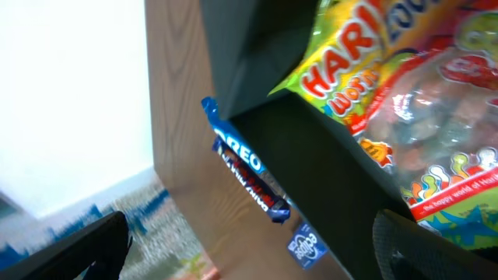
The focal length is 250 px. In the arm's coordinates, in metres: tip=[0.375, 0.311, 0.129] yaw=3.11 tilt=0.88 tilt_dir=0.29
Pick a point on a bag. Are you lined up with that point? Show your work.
Bag: pixel (404, 101)
Going straight down, the gripper lands at: (388, 120)
Gap right in the image ≈ 0.004 m
Gap up in the image ≈ 0.015 m
Image right, in the arm's axes = (cos(yaw), sin(yaw)) = (cos(3.11), sin(3.11)) = (-1.000, 0.032)
Image up, in the arm's axes = (-sin(yaw), cos(yaw)) = (-0.032, -1.000)
Move = gap right × image right + gap up × image up = 0.004 × (-1.000, 0.032) + 0.015 × (-0.032, -1.000) = (-0.004, -0.015) m
New position = tip + move = (0.375, 0.311) + (-0.004, -0.015) = (0.371, 0.296) m
Length of the move = √((-0.004)² + (-0.015)²) = 0.016 m
Lined up (within 0.02 m)? 0.016 < 0.02, so yes
